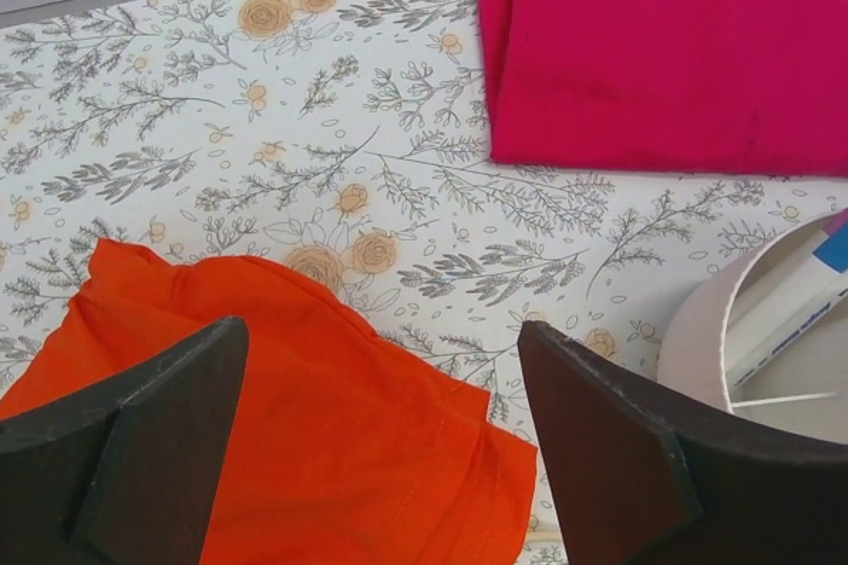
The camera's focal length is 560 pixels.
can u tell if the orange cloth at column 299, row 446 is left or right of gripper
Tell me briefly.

Should be left.

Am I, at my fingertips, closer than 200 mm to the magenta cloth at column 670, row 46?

no

